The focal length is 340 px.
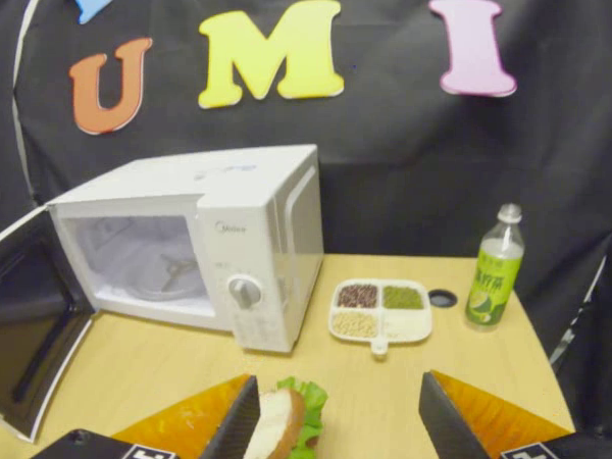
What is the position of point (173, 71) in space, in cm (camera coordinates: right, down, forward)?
(-34.4, -46.2, 69.8)

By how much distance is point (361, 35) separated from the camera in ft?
1.940

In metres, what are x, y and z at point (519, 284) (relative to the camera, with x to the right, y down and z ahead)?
(0.585, 0.162, 0.742)

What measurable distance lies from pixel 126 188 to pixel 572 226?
0.994 m

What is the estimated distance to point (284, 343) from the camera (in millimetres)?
413

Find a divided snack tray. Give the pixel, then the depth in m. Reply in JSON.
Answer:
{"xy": [380, 311], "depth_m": 0.498}

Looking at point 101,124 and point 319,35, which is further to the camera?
point 101,124

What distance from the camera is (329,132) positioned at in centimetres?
69.7

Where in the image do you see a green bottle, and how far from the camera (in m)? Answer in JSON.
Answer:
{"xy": [493, 270], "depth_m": 0.393}

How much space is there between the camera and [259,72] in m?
0.671

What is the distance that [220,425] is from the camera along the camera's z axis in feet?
0.291

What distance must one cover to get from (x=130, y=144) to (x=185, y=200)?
60.2 centimetres

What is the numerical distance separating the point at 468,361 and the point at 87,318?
26.12 inches

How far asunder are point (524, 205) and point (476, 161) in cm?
18.0

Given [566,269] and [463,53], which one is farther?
[566,269]

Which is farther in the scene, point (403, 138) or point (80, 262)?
point (403, 138)

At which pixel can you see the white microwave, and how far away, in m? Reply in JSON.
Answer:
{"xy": [273, 224], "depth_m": 0.362}

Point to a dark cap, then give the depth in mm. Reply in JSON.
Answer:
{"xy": [444, 297], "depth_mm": 540}

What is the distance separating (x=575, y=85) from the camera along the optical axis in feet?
1.634

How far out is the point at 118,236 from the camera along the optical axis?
56.4cm

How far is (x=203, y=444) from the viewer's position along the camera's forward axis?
7.7cm
